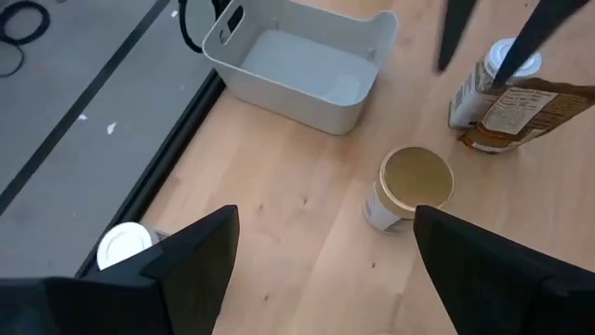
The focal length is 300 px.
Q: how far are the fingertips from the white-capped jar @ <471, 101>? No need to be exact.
28 cm.

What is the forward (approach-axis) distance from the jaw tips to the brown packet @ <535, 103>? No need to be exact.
18 cm.

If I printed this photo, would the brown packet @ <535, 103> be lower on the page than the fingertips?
No.

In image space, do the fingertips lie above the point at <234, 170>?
No.

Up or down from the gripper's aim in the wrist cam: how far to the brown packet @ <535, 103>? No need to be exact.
2 cm up.

